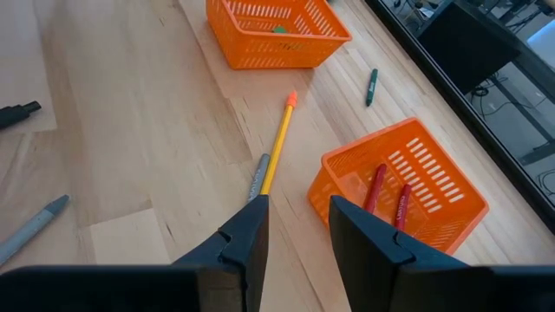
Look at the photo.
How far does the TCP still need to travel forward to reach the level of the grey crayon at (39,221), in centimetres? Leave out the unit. 4.7
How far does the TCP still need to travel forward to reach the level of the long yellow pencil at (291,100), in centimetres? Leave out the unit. 21.5
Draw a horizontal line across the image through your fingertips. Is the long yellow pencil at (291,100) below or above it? above
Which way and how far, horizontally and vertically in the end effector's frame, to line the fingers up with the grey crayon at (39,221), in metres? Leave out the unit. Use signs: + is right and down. -0.152, 0.039
